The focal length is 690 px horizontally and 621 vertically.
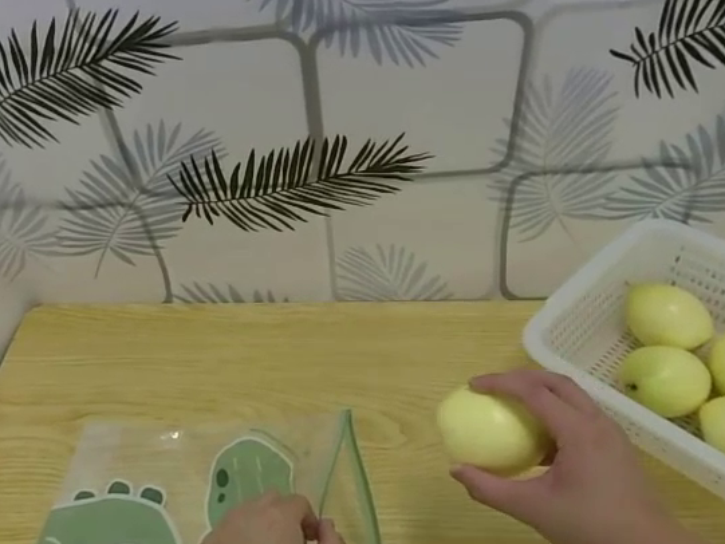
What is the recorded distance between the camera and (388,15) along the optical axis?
0.565 metres

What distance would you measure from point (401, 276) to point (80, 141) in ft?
1.304

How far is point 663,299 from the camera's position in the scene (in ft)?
2.495

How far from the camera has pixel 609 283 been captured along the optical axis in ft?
2.540

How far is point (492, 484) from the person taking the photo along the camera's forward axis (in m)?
0.485

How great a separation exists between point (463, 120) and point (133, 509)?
511 mm

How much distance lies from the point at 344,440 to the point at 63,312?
0.443m

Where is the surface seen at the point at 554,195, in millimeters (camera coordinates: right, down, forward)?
(202, -92, 756)

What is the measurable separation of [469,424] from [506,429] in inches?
0.97

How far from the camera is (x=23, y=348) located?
81.2cm

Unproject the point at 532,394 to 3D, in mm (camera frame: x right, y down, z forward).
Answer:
(112, 89, 486)

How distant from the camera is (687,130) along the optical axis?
0.688 metres

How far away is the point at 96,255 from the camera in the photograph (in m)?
0.784

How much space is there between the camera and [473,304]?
0.844 m

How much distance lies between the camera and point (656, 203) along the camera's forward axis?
76.9 centimetres

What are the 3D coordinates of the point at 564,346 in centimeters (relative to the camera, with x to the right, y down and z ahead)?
(19.3, 7.7, 70.5)
